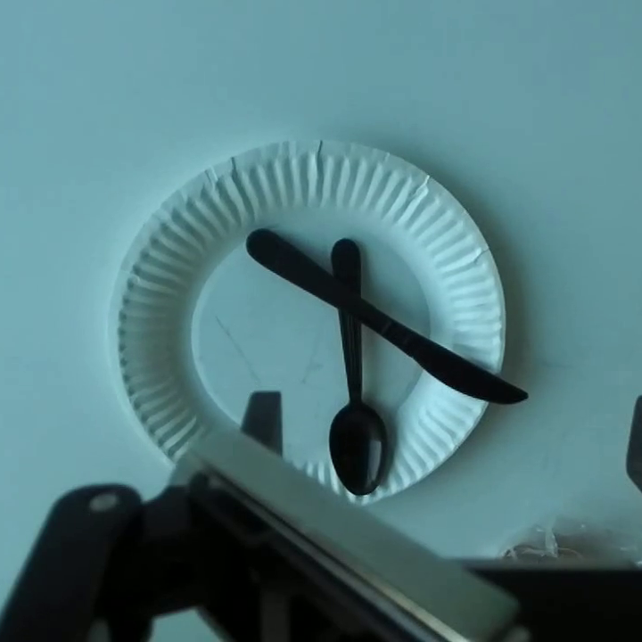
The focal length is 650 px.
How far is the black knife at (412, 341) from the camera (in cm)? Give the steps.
Physical span ~ 18.1 cm
Edges: (247, 237), (509, 403)
Span in the image = sqrt((509 - 247)**2 + (403 - 237)**2) = 310 px
Distance from the camera = focal length * physical span / span in the image = 650 * 18.1 / 310 = 38.0 cm
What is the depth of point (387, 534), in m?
0.091
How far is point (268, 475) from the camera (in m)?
0.110
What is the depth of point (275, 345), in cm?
38.2
